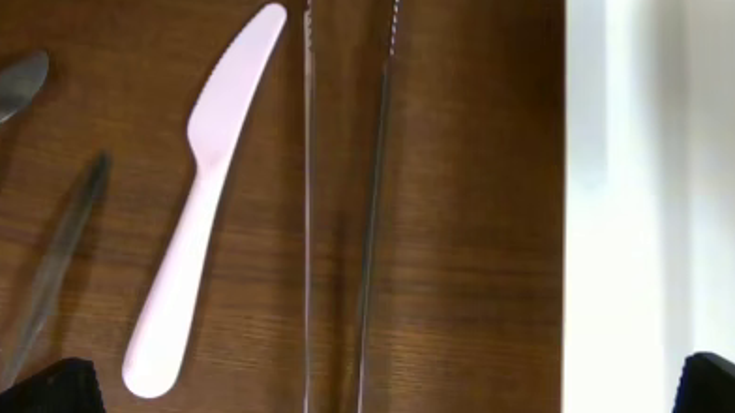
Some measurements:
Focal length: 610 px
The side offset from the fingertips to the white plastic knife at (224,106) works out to 7.3 cm left.
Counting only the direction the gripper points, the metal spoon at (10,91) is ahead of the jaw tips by 17.4 cm.
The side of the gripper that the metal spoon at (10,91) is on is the left.
